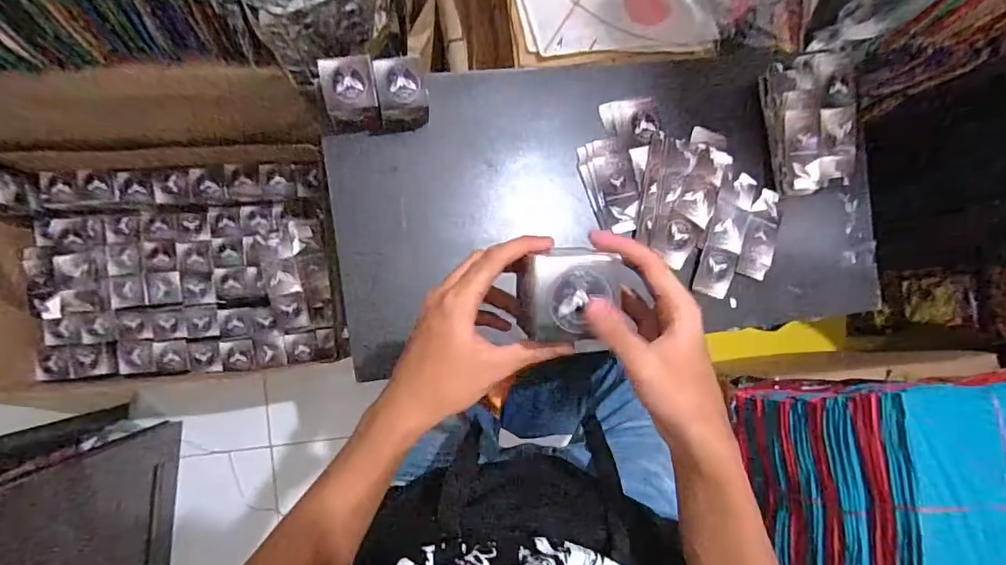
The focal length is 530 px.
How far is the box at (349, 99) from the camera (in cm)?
64.2
